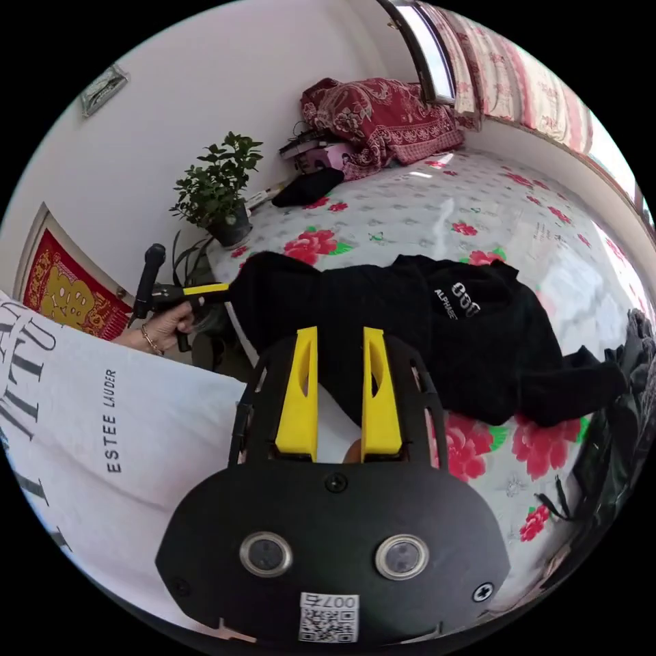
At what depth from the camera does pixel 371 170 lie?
72.4 cm

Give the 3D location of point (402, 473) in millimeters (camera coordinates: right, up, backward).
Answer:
(21, -40, -45)

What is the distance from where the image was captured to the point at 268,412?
0.070m

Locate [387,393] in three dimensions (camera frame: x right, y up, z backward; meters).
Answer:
(0.024, -0.024, -0.076)

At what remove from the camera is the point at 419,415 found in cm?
6.6

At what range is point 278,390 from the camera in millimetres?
79

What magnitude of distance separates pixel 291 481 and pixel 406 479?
0.033 meters

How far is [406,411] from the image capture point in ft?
0.225

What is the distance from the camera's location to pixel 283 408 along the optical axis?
0.236 feet

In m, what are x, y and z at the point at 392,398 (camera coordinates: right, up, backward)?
(0.026, -0.026, -0.074)

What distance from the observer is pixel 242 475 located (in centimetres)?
4.5

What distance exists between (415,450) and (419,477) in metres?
0.013

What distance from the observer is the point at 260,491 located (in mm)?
41

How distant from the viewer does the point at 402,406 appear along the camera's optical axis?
2.79 inches

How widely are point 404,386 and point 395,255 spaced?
1.414 ft

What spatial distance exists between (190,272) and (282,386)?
0.998 metres
